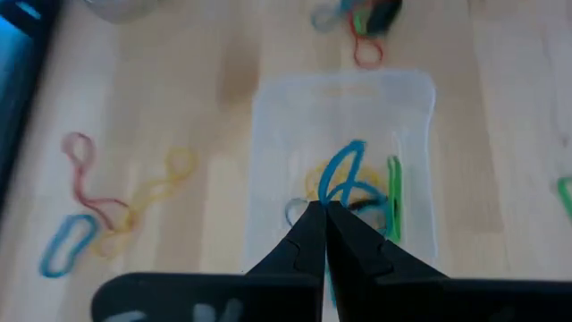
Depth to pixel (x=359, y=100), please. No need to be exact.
Close to 0.31 m.
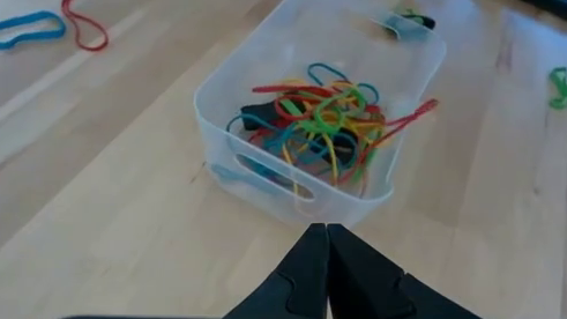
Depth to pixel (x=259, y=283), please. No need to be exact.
Close to 0.26 m.
